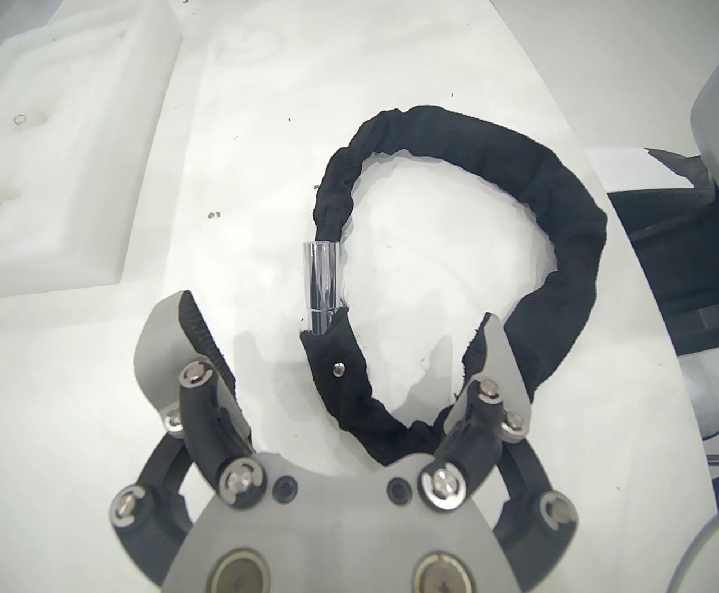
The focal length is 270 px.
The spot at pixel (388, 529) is 9.6 cm above the table.
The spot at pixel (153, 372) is 7.5 cm above the table.
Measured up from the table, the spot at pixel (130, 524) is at 9.1 cm.
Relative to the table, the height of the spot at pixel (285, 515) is 9.5 cm.
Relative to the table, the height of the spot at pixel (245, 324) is 0.0 cm.
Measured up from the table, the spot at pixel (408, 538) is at 9.6 cm.
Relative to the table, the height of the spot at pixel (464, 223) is 0.0 cm.
